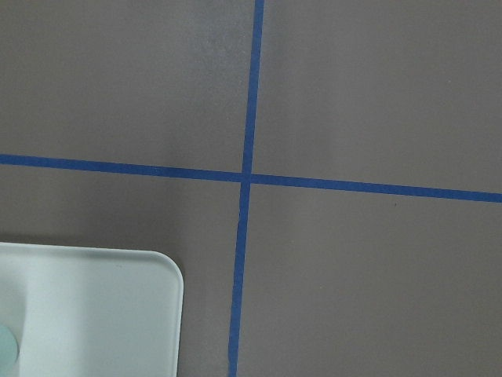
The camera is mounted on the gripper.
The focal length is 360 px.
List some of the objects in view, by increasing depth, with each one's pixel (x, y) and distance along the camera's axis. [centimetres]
1. light blue round object: [9, 345], 34.5 cm
2. white plastic tray: [70, 312], 35.4 cm

